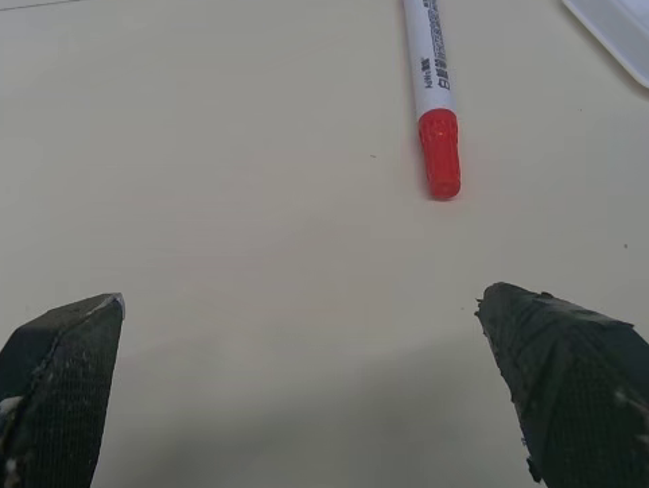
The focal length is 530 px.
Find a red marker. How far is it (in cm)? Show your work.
Location: (434, 78)
Endpoints: (412, 87), (449, 82)
Span in the image = sqrt((449 - 412)^2 + (87 - 82)^2) = 37 px
Actual span ≈ 1.3 cm
Depth = focal length * actual span / span in the image = 530 * 1.3 / 37 = 18.6 cm
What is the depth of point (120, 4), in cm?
25.7
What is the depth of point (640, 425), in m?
0.062
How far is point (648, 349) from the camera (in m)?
0.069
